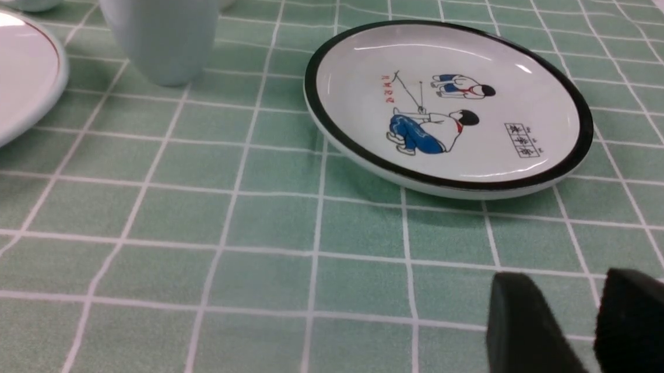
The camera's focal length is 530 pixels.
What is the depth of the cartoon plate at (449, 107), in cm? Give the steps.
Real size ≈ 18.5 cm
Edges: (305, 76), (590, 144)
Size in pixels = √((590 - 305)² + (144 - 76)²) = 293 px
Depth = focal length · real size / size in pixels = 530 · 18.5 / 293 = 33.5 cm
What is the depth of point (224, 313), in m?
0.237
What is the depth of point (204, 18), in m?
0.329
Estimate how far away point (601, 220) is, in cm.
31.0
